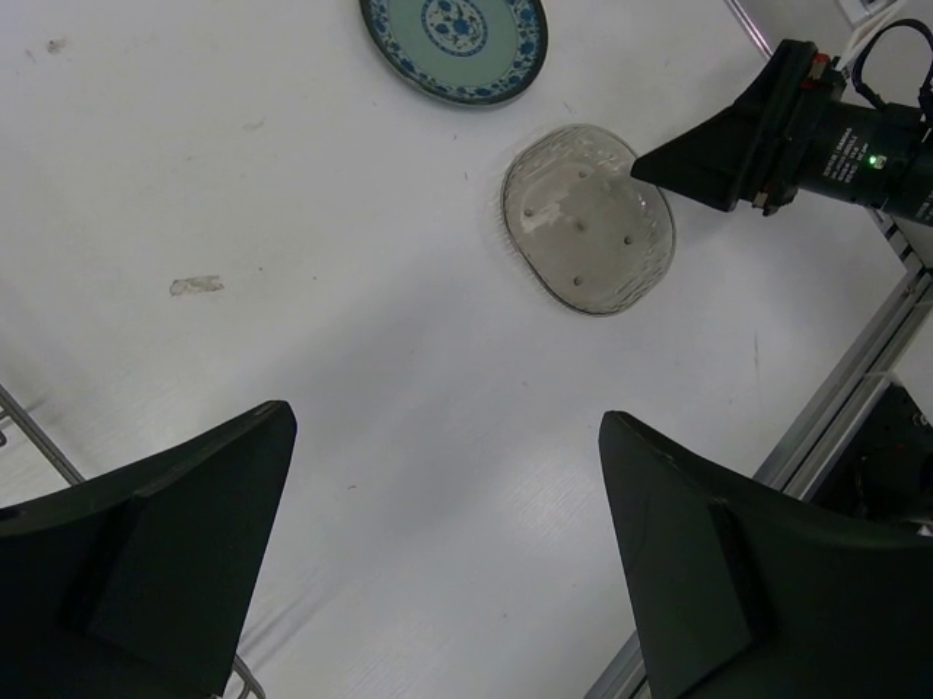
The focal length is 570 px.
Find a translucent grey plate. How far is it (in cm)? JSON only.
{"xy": [588, 219], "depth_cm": 46.0}
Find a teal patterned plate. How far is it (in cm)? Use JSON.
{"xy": [454, 41], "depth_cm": 43.7}
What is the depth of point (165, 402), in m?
0.338
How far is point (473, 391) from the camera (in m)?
0.405
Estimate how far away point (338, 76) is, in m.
0.405
